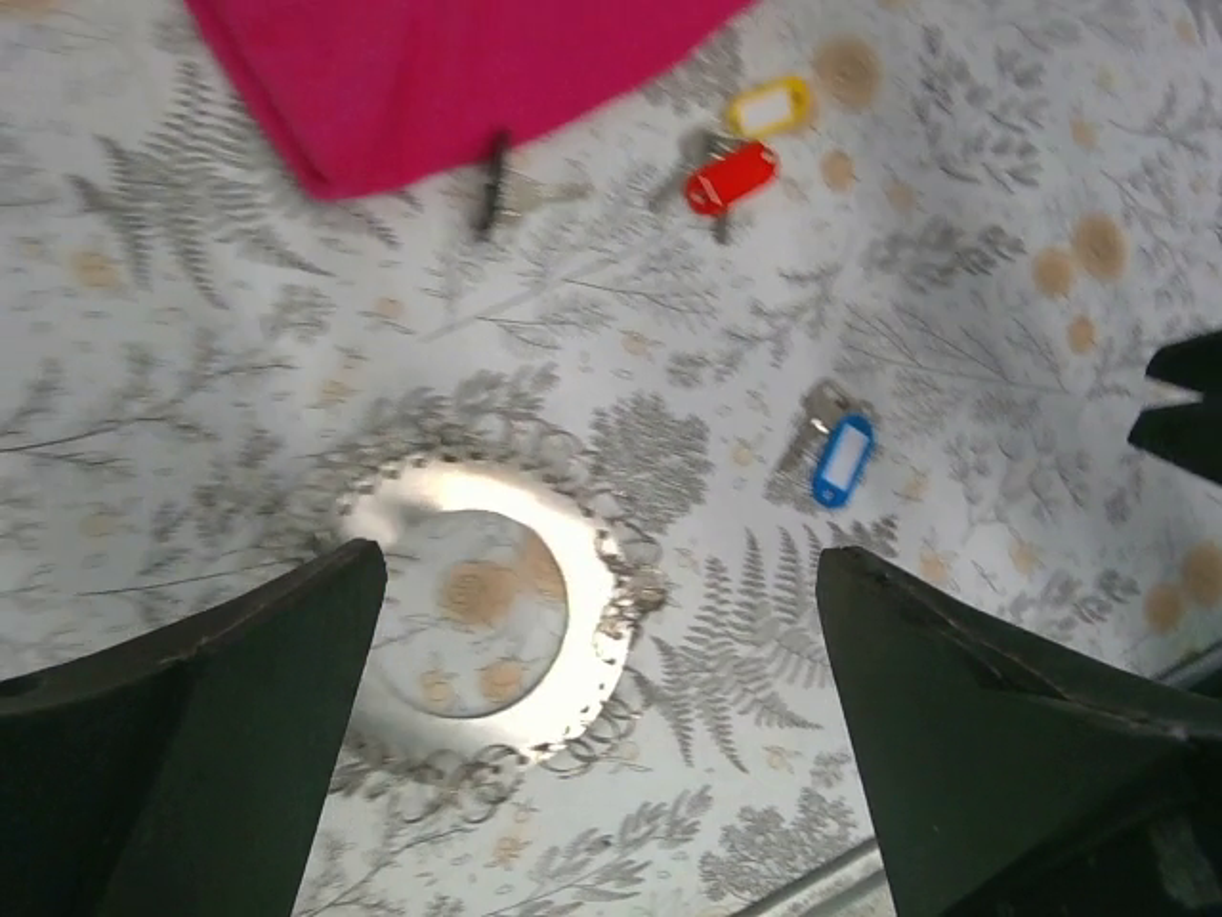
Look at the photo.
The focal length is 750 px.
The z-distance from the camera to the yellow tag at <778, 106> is 0.360 m.
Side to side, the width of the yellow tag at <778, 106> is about 0.021 m.
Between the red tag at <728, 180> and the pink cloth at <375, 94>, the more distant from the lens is the red tag.
